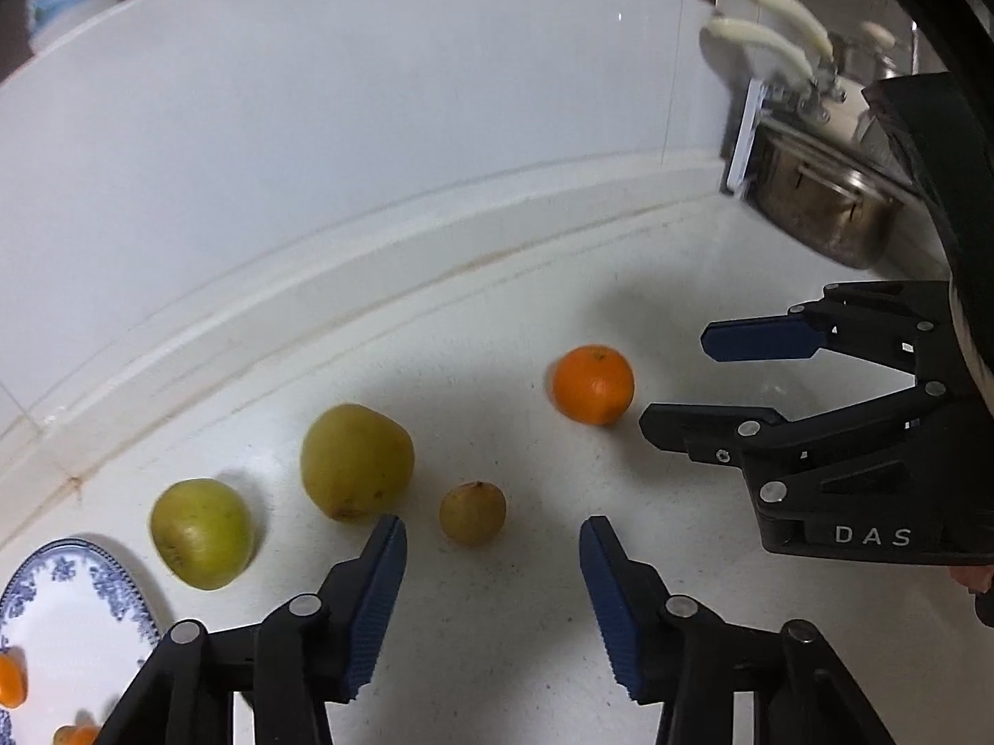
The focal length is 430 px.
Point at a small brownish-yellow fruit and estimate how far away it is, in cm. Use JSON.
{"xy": [471, 513], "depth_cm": 15.9}
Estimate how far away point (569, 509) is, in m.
0.183
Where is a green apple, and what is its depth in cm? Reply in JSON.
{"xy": [203, 532], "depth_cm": 13.3}
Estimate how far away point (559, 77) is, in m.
0.233
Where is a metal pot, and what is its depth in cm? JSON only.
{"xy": [824, 203], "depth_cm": 30.5}
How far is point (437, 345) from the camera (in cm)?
24.9
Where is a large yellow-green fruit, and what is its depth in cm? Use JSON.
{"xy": [357, 461], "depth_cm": 15.2}
